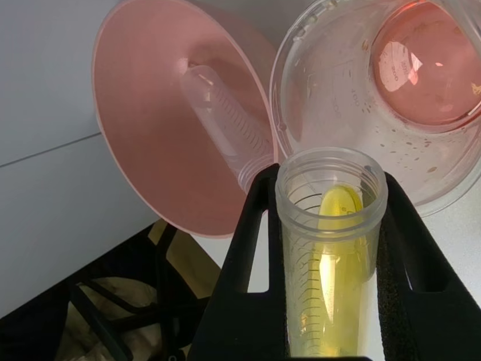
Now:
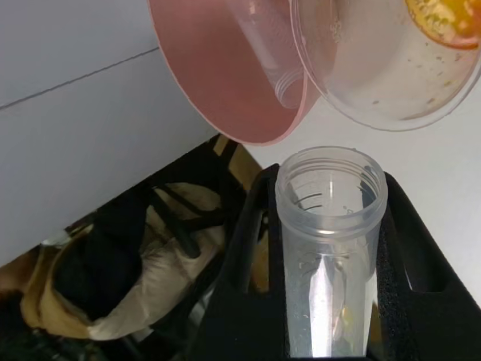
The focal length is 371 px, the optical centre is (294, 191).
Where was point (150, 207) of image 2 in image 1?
[71, 306]
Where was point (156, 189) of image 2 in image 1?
[81, 286]
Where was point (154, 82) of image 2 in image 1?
[89, 169]
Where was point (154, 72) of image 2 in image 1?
[90, 159]
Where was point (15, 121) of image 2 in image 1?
out of view
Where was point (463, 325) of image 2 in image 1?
on the gripper
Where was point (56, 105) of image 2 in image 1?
out of view
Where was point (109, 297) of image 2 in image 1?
out of view
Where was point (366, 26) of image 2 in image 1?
[328, 115]
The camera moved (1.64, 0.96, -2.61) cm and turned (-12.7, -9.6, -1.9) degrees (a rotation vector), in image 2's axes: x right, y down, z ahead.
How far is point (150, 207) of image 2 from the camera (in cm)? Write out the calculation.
Match in image 1: (71, 306)
Lens distortion: small
With the camera's turn undone = (71, 306) rotated by (12.7, 9.6, 1.9) degrees = (153, 209)
Shift in x = 153 - 150 = 3 px, too small to triangulate
Depth ≈ 91.6 cm
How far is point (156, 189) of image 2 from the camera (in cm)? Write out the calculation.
Match in image 1: (81, 286)
Lens distortion: small
With the camera's turn undone = (81, 286) rotated by (12.7, 9.6, 1.9) degrees = (160, 192)
Shift in x = 160 - 156 = 4 px, too small to triangulate
Depth ≈ 95.3 cm
